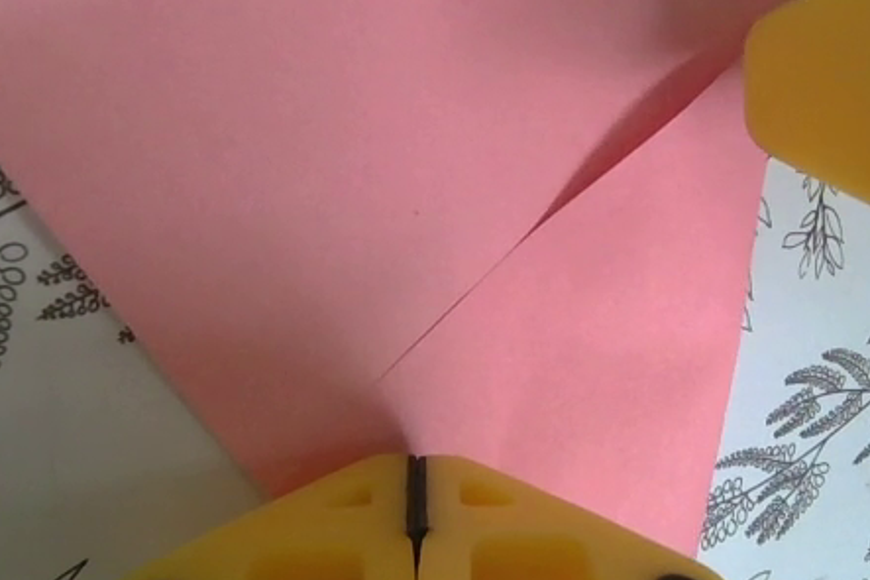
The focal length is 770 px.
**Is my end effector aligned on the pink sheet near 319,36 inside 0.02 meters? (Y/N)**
N

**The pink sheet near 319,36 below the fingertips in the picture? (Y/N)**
N

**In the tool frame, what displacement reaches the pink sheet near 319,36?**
0.011 meters to the left / 0.052 meters up / 0.016 meters forward

